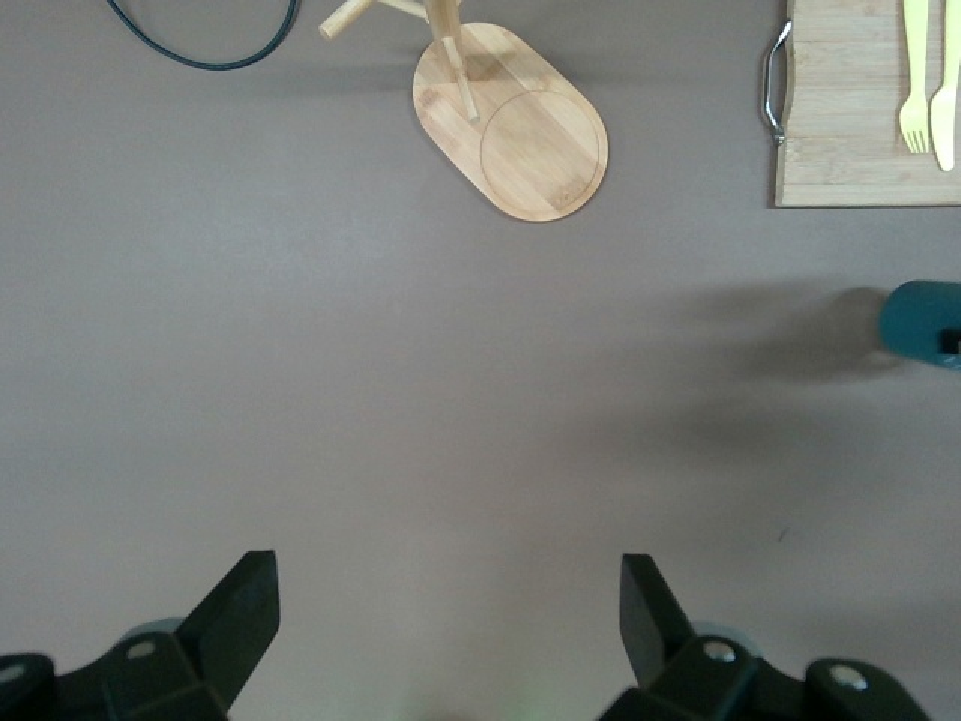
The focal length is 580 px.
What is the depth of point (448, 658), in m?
0.684
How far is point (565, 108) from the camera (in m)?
0.581
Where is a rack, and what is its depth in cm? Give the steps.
Pixel: (520, 128)
Opposite edges: (430, 137), (524, 43)
Size in pixels = √((524 − 430)² + (137 − 43)²) = 133 px
Real size ≈ 13.1 cm
Distance from the camera = focal length × real size / size in pixels = 580 × 13.1 / 133 = 57.1 cm
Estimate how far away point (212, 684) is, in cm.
11.9
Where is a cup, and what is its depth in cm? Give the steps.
Pixel: (919, 317)
Opposite edges: (918, 281), (918, 361)
Size in pixels = 361 − 281 = 80 px
Real size ≈ 8.1 cm
Distance from the camera = focal length × real size / size in pixels = 580 × 8.1 / 80 = 58.7 cm
